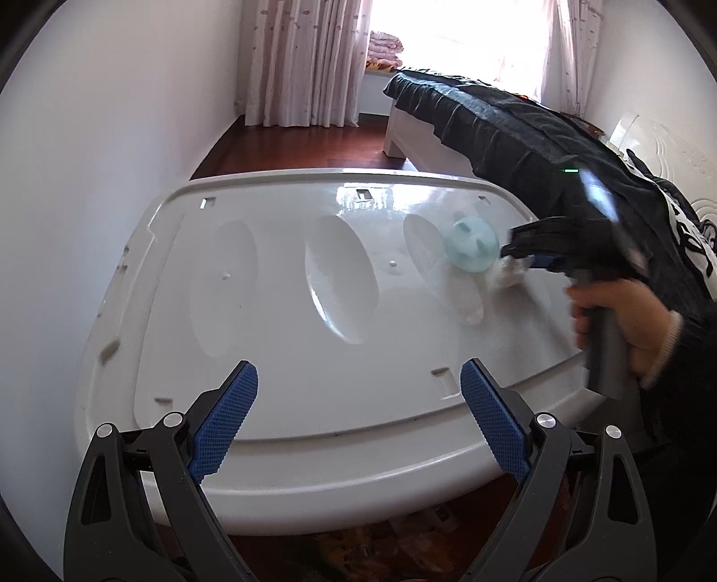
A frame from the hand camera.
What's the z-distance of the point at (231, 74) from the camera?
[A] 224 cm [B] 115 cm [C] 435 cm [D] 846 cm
[B] 115 cm
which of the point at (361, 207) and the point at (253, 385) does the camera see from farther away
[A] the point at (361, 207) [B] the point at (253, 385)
[A] the point at (361, 207)
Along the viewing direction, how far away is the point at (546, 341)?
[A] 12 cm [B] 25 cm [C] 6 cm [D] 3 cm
[B] 25 cm
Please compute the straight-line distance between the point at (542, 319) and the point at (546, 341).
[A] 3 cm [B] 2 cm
[A] 3 cm
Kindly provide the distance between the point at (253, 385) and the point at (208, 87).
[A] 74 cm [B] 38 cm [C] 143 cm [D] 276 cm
[C] 143 cm
